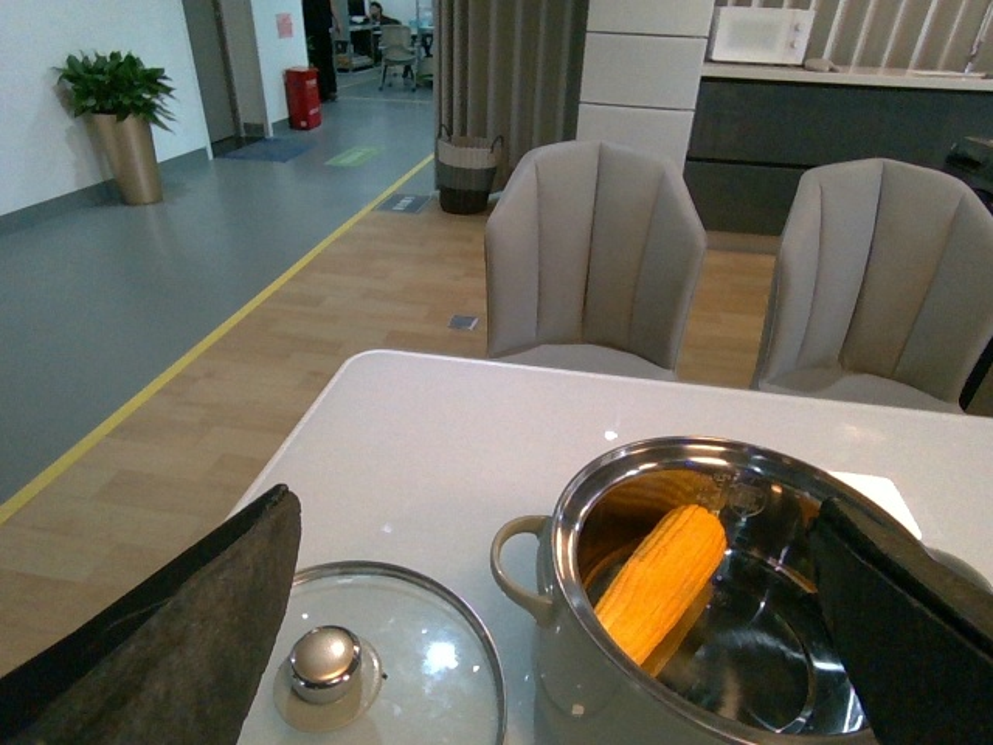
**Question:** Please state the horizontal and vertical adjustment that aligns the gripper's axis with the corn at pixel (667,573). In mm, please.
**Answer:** right by 106 millimetres / down by 246 millimetres

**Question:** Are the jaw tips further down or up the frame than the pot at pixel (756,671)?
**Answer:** up

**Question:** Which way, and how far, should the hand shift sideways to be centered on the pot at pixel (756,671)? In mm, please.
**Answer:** right by 164 millimetres

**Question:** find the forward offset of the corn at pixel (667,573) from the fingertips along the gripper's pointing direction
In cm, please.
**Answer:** 21.3 centimetres

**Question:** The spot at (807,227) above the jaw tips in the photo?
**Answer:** yes

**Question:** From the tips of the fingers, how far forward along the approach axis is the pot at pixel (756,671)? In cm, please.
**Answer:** 17.7 centimetres

